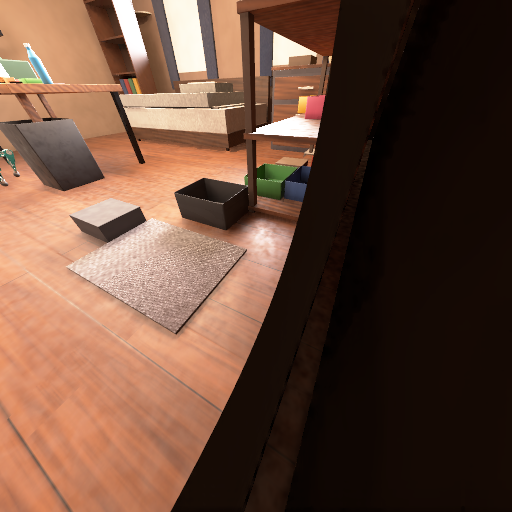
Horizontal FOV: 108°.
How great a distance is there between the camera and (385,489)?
0.117 metres

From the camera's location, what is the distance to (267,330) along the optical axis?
2.3 cm

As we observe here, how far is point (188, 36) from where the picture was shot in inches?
131.52

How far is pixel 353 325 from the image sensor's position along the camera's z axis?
329 mm

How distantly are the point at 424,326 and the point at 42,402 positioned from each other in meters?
0.908

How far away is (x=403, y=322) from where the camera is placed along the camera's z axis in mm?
162

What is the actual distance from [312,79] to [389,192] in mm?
2485

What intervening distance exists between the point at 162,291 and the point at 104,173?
207.5cm

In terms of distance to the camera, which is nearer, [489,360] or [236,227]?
[489,360]

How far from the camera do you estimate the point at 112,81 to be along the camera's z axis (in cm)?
376.5

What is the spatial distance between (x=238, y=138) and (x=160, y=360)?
116.99 inches

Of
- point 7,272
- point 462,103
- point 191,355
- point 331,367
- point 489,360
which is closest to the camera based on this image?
point 489,360

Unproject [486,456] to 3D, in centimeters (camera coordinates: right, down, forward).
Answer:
(8.8, 7.7, 7.0)

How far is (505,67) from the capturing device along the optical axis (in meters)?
0.138

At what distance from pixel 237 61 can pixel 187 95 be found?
165.7 cm

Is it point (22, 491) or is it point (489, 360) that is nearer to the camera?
point (489, 360)

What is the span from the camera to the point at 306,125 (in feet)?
3.795

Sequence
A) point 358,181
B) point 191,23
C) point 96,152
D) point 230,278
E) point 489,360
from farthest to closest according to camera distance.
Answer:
point 191,23, point 96,152, point 358,181, point 230,278, point 489,360

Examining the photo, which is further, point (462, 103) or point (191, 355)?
point (191, 355)

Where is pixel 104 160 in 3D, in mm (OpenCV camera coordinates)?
(-2009, -1266, 2431)

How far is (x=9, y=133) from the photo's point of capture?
4.793 feet

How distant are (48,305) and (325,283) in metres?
1.184

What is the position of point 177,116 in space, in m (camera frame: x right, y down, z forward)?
(-1.149, -2.042, 2.684)
